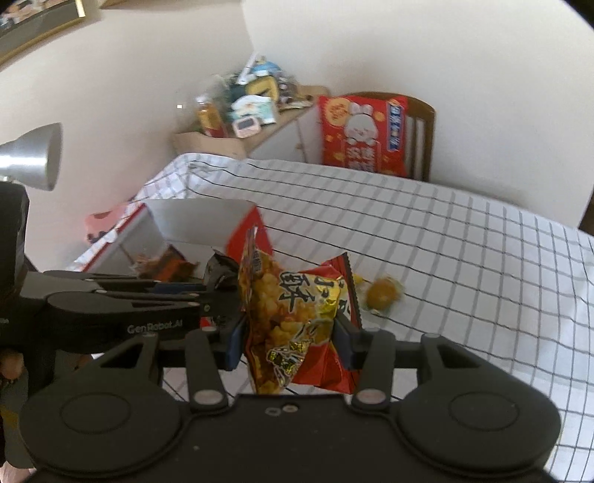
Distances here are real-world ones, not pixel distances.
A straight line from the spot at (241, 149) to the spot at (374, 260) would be 53.3 centimetres long.
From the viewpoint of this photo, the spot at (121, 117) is 69.3 centimetres away.
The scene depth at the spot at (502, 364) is 25.1 centimetres.
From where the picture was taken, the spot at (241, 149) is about 75.4 centimetres away.
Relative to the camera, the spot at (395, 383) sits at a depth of 28.1 centimetres.
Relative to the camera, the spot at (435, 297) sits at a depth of 34.7 centimetres.
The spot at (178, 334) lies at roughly 13.9 centimetres from the camera.
